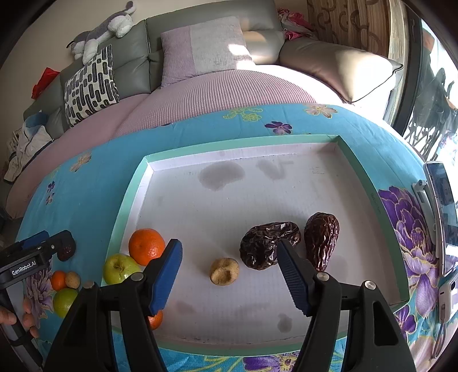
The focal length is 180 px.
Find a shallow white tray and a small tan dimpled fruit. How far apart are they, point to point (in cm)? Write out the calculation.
Shallow white tray: at (204, 199), depth ≈ 21.0 cm
Small tan dimpled fruit: at (225, 270), depth ≈ 13.4 cm
Difference across the image ≈ 6.3 cm
Depth difference = 21.0 - 13.4 = 7.6 cm
Straight-line distance = sqrt(difference across the image^2 + depth difference^2) = sqrt(6.3^2 + 7.6^2) = 9.9 cm
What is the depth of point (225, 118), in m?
0.329
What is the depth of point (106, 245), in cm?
19.0
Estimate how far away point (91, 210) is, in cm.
23.5
